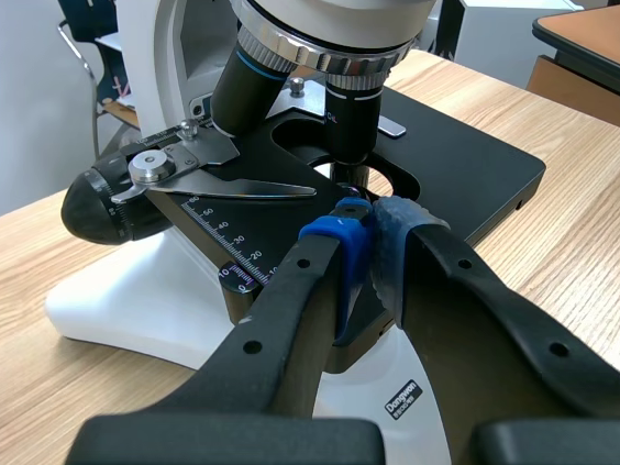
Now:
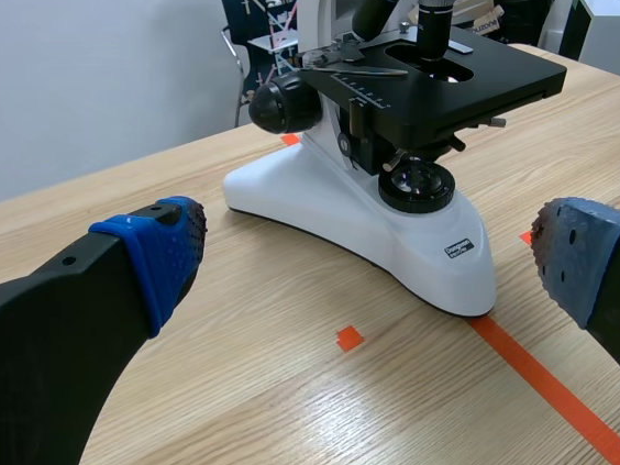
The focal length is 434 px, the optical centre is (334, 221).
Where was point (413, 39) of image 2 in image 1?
[317, 109]
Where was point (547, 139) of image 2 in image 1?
hidden
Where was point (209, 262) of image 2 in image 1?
[33, 442]
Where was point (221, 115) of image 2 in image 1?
[76, 127]
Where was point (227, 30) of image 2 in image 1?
[64, 25]
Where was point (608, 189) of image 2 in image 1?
[540, 240]
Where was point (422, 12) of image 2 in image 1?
[332, 95]
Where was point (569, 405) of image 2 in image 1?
out of view
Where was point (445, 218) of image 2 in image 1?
[380, 357]
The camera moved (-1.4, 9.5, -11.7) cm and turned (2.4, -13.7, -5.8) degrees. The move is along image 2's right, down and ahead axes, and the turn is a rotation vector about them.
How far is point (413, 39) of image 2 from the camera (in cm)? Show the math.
Same point in image 1: (317, 109)
Lens distortion: small
Without the rotation = (317, 109) rotated by (-2.4, 13.7, 5.8) degrees = (432, 130)
Shift in y = 130 - 39 = 91 px
Pixels from centre = 130 - 221 = -91 px
Depth = (focal length * move down - pixels from centre * move ahead) / shift = (434 * 9.5 - (-91) * (-11.7)) / 91 = (4123 - 1064.7) / 91 = 3058.3 / 91 = 33.6 cm
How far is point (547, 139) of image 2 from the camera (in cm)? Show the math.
Same point in image 1: hidden, so can't triangulate
Estimated depth ~ 56.2 cm
